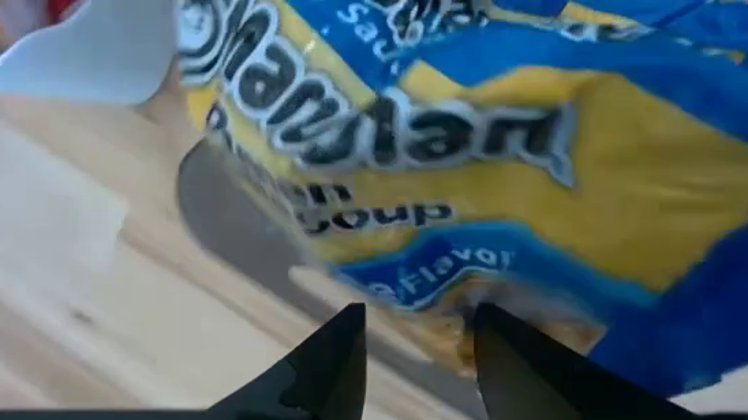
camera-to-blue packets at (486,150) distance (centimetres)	7
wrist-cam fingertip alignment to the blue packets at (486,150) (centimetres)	right by 1, then up by 5
